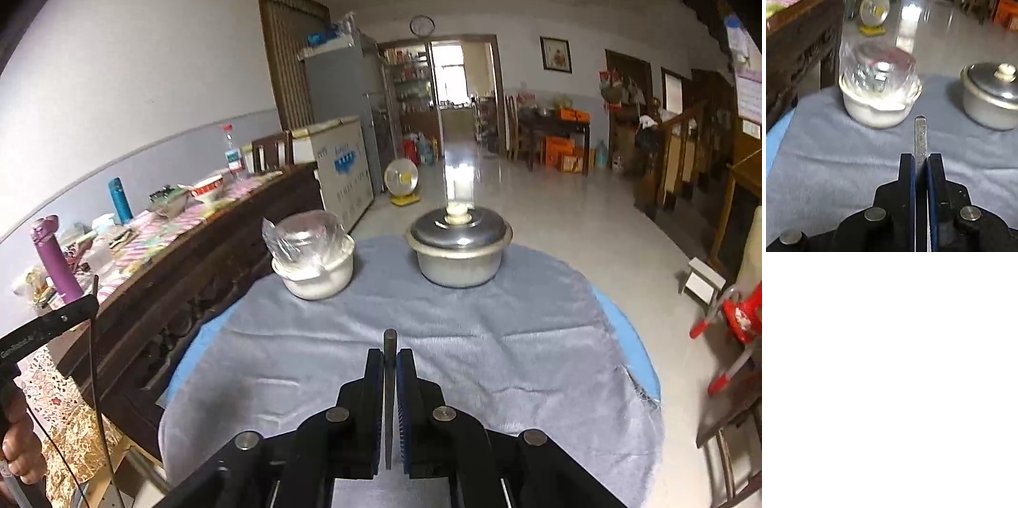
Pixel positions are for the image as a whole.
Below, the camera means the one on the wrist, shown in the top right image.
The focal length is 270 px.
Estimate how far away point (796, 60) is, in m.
0.619
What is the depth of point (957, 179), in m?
0.501
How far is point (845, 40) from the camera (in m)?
2.467
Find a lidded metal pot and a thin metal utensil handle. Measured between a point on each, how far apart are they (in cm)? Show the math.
Lidded metal pot: pixel (999, 96), depth ≈ 61.5 cm
Thin metal utensil handle: pixel (920, 138), depth ≈ 12.9 cm
Difference across the image ≈ 19.4 cm
Depth difference = 61.5 - 12.9 = 48.6 cm
Total distance = √(difference across the image² + depth difference²) = √(19.4² + 48.6²) = 52.3 cm
